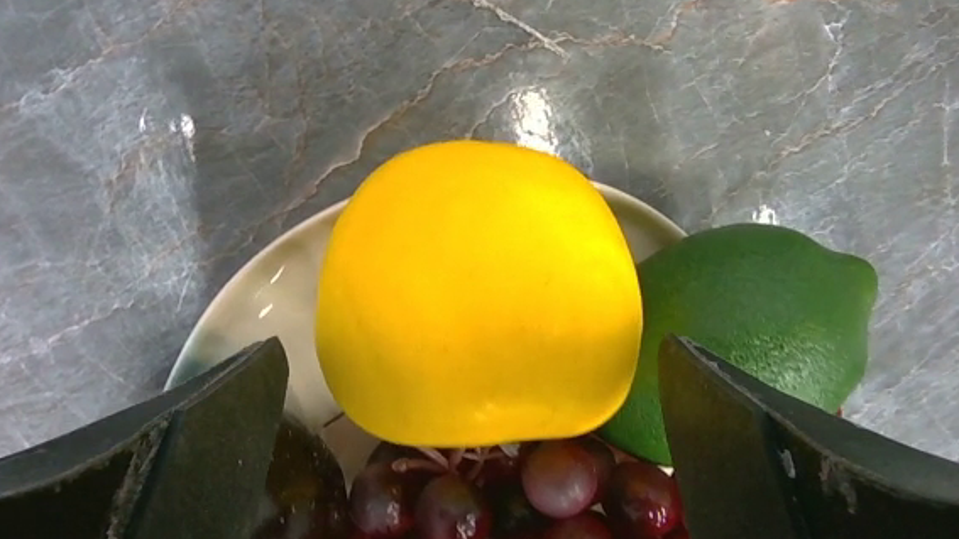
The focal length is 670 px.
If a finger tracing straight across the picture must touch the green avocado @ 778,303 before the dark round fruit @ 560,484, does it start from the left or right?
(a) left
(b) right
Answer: b
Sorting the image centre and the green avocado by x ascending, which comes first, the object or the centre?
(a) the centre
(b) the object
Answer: a
